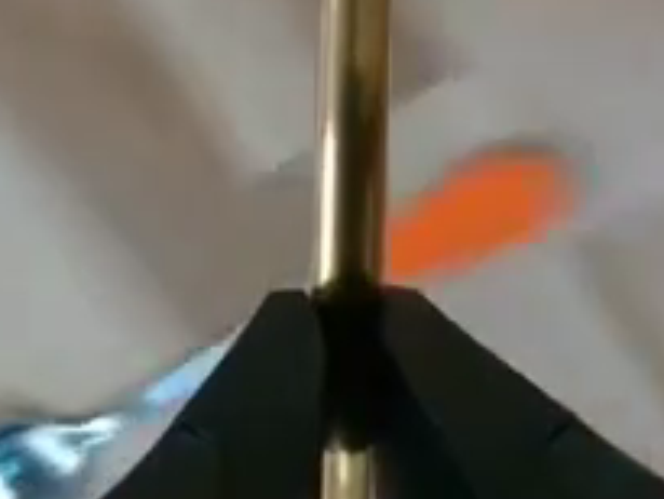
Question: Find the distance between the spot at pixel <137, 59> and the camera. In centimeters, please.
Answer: 19.6 cm

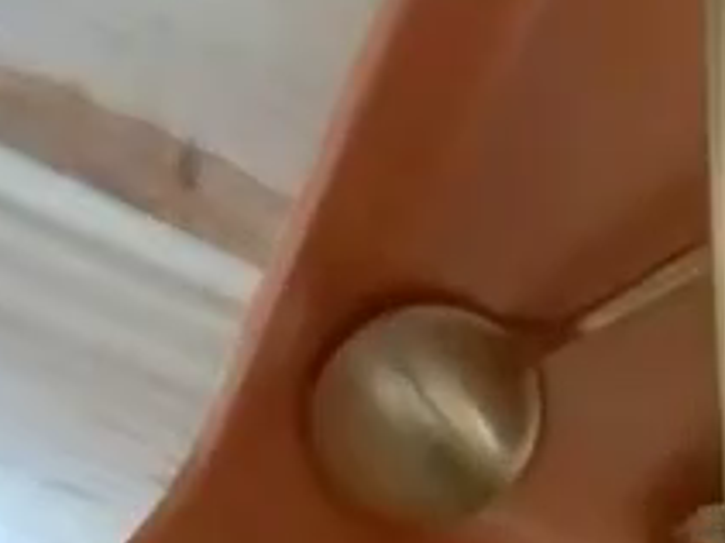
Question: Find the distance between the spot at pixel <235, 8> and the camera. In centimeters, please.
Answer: 18.8 cm

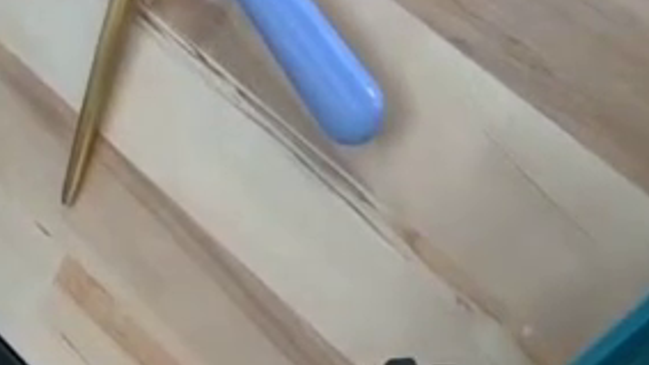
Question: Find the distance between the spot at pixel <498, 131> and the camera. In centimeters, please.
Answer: 18.3 cm

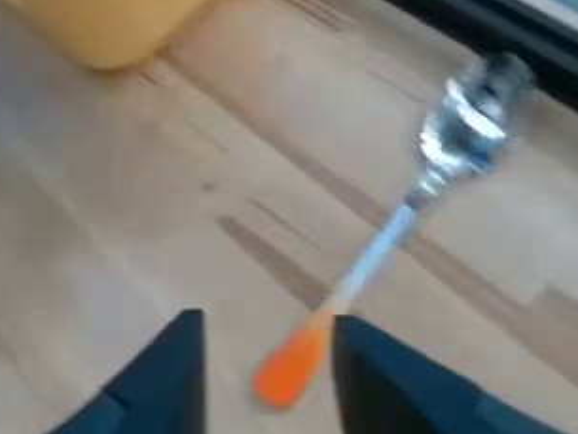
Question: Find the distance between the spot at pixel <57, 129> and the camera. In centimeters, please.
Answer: 30.3 cm

